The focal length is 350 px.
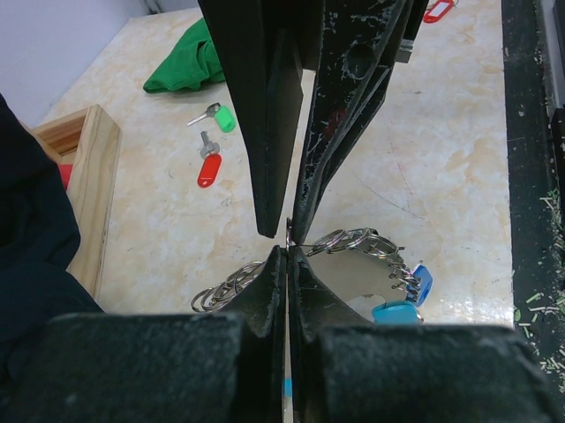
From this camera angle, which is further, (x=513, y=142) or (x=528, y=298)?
(x=513, y=142)

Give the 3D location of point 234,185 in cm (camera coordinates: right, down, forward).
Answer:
(-5.9, -3.0, 38.4)

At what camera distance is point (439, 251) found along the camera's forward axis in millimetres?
281

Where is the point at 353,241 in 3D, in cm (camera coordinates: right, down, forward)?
(3.1, 1.4, 15.9)

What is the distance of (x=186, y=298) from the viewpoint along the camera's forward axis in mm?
322

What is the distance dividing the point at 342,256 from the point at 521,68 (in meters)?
0.369

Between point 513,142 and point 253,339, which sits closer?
point 253,339

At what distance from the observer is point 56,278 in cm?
28.9

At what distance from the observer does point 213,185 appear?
393 mm

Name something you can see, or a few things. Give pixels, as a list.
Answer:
- keyring (352,241)

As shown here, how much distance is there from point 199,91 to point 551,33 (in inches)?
17.36

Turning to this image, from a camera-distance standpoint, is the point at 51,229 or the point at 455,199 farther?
the point at 51,229

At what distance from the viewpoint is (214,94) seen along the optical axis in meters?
0.493

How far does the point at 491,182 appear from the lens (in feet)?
0.990

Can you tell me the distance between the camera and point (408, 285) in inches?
6.90

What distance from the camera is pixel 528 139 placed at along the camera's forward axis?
0.334 m

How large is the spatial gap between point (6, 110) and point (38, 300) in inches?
6.30

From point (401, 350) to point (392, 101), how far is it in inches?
15.69
